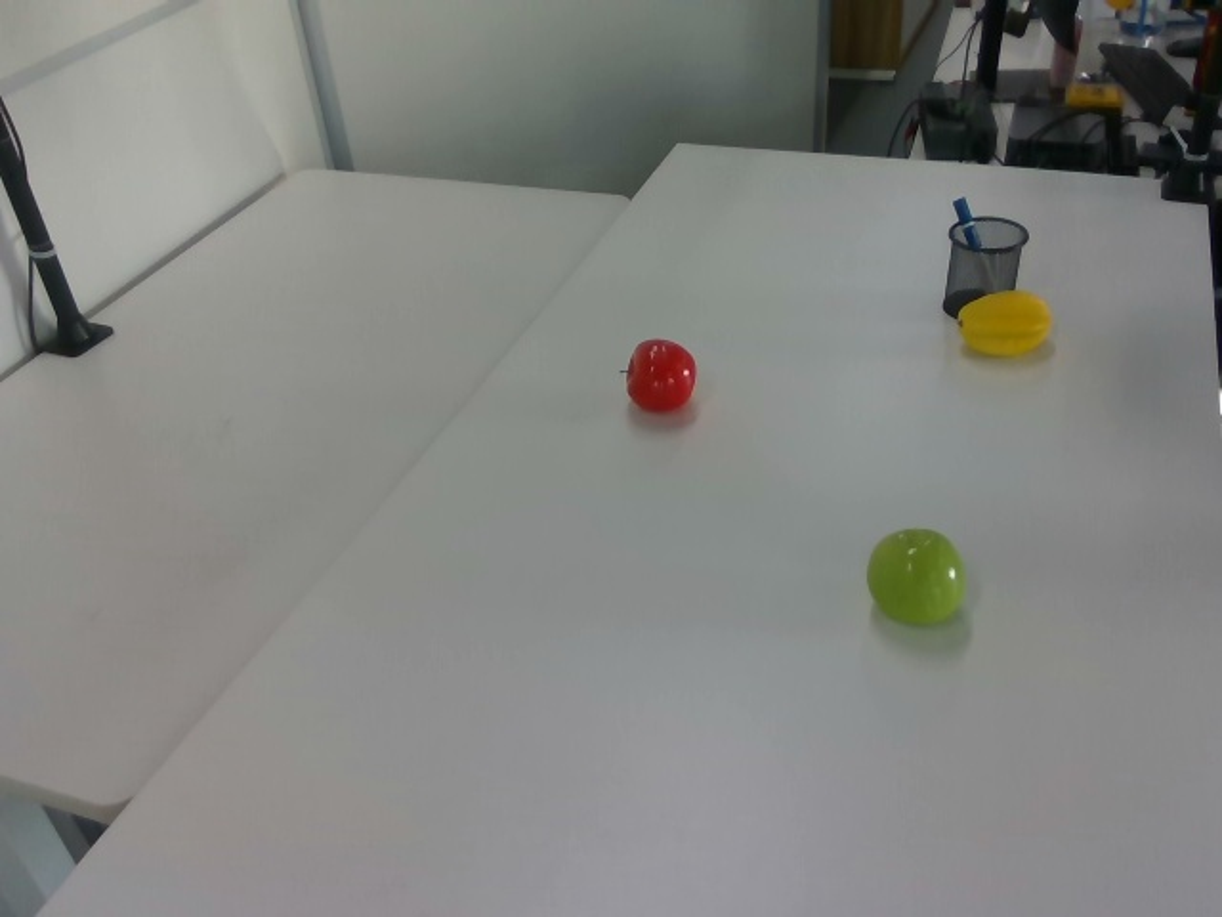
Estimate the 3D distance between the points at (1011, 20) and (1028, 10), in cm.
1.8
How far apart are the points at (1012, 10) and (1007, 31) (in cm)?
2.1
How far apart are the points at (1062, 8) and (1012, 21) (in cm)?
10.0
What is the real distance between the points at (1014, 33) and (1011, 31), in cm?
0.4
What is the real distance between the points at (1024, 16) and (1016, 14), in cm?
0.9
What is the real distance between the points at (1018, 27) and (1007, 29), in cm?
1.1
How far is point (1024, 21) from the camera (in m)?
1.16
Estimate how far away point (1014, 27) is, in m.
1.16
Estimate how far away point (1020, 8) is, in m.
1.15
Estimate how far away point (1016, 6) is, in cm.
115.4
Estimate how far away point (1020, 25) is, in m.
1.17
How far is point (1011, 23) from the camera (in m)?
1.17
